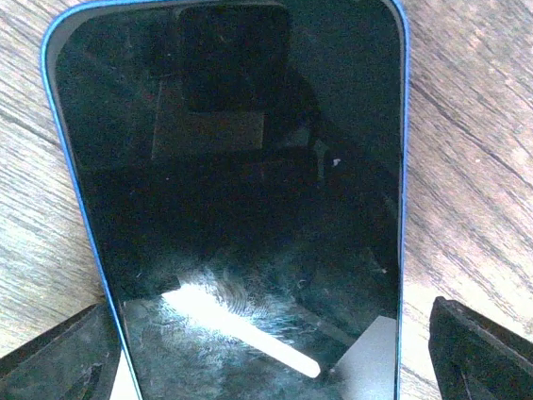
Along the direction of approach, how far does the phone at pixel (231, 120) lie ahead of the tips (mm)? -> 6 millimeters
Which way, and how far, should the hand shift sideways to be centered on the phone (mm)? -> left: 9 millimeters
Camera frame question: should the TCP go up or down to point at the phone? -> up
